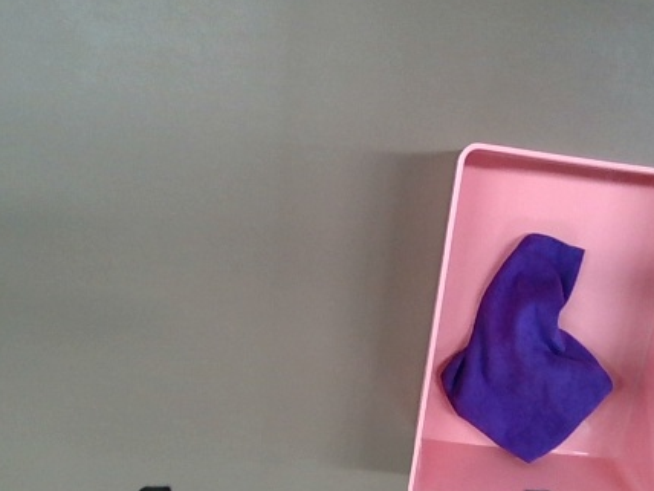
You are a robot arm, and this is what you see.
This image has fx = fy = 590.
1. Tell me the distance from the camera to the cloth @ 527,363. No need to be exact.
Close to 54 centimeters.
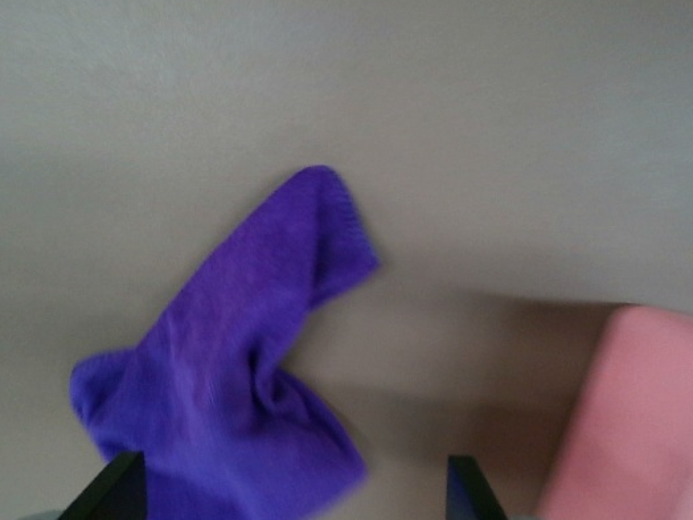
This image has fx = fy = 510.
2. Tell me the distance from the camera to the cloth @ 241,397. No need to be exact.
Close to 23 centimeters.
